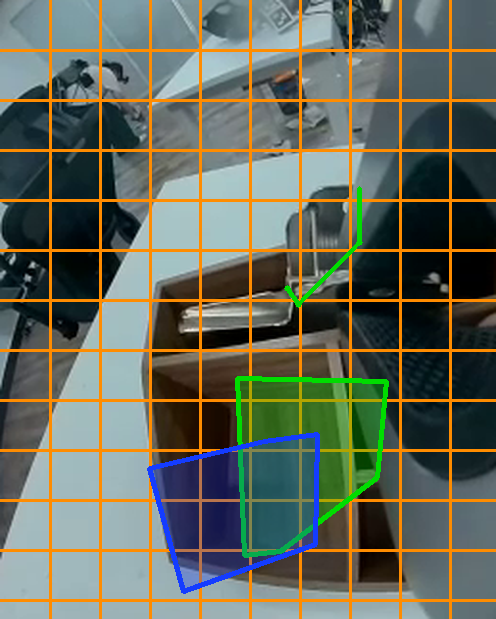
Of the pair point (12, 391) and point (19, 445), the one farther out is point (12, 391).
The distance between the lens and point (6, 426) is 11.8 feet.
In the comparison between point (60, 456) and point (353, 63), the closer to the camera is point (60, 456).
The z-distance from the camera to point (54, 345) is 12.8 feet.
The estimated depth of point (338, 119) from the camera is 5.2 feet.
